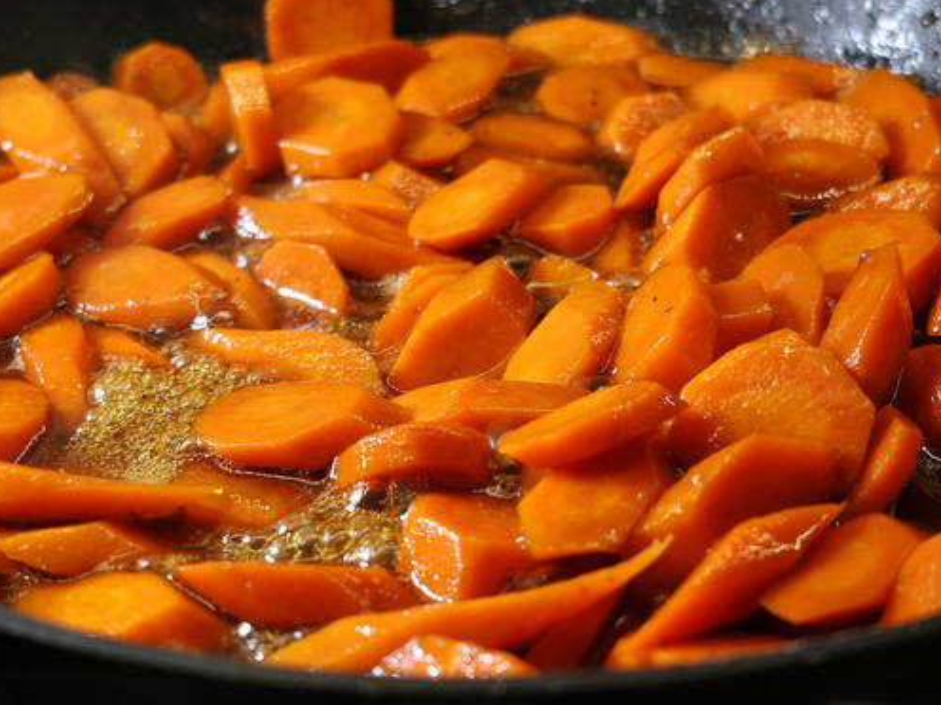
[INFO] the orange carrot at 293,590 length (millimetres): 42
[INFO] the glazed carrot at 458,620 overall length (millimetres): 68
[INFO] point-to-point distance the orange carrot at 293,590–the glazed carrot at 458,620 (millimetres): 33
